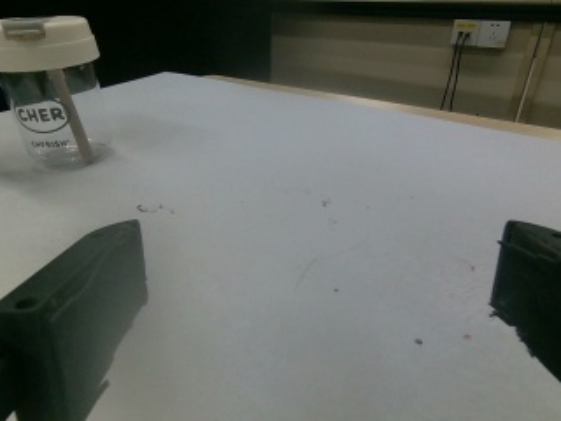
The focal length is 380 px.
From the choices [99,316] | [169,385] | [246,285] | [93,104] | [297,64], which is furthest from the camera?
[297,64]

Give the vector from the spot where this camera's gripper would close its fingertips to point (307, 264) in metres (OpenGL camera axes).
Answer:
(0.006, -0.024, -0.102)

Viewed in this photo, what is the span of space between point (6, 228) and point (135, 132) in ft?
0.60

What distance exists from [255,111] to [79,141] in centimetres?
20.0

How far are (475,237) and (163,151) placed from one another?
273 millimetres

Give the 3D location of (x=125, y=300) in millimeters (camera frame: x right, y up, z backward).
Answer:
(-34, -20, -84)

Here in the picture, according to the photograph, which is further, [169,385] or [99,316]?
[169,385]

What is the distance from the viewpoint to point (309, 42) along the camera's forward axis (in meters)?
1.55

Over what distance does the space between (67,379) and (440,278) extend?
0.597ft

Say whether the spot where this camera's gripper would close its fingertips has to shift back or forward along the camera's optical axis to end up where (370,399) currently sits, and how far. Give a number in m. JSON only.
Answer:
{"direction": "forward", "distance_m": 0.032}

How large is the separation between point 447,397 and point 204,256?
141mm

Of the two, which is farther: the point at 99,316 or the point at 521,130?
the point at 521,130

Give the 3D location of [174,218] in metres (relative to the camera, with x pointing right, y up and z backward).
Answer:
(-0.072, -0.005, -0.260)

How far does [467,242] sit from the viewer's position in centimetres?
22.4

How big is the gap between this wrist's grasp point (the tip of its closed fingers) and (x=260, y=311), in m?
0.09

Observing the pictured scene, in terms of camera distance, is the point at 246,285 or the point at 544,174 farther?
the point at 544,174

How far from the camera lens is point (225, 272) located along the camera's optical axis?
211 mm

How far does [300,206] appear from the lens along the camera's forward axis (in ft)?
0.88

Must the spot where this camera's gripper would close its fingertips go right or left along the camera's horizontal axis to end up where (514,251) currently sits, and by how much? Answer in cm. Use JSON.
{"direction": "right", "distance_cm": 4.1}

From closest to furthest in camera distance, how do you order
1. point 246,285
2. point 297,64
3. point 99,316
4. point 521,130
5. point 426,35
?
point 99,316
point 246,285
point 521,130
point 426,35
point 297,64

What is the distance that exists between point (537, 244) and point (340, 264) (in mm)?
139

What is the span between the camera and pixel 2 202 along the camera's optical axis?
0.944 feet

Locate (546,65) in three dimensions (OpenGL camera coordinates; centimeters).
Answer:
(85.8, 46.8, -121.4)

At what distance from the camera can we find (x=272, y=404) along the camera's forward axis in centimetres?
14.5

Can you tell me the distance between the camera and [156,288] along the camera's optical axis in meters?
0.20

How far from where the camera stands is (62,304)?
0.203 ft

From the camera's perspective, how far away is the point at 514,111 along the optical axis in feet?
4.33
